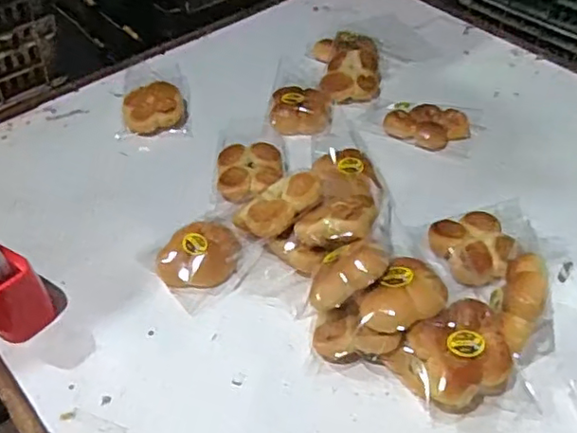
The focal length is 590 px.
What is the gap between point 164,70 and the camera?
3.657ft

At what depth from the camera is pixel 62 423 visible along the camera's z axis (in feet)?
2.19

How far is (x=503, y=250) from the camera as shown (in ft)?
2.69

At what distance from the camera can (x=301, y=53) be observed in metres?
1.18

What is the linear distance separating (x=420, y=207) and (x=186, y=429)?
47.7 centimetres

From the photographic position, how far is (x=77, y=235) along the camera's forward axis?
86.4cm

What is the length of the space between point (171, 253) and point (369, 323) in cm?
29.5

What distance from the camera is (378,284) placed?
707 millimetres

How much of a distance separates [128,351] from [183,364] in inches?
2.96

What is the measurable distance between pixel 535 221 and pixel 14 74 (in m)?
0.92

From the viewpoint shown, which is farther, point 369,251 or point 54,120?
point 54,120

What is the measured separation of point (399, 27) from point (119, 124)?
64.6cm

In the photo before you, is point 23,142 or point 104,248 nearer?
point 104,248

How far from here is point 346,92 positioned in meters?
1.08

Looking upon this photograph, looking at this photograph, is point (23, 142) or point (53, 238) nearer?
point (53, 238)

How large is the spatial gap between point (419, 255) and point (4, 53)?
78.4cm

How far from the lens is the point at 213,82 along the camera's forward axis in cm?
111.2

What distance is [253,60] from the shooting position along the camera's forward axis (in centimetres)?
116.4

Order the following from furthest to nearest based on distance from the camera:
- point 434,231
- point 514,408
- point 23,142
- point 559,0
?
1. point 559,0
2. point 23,142
3. point 434,231
4. point 514,408

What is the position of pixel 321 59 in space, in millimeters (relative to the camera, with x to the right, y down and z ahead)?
(64, -310, 1157)

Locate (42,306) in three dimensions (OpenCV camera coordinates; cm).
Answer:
(-32.6, 11.9, 75.7)

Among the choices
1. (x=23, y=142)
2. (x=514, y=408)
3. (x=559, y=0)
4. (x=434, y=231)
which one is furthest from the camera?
(x=559, y=0)

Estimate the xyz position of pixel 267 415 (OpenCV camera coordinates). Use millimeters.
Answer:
(-25, 231, 687)
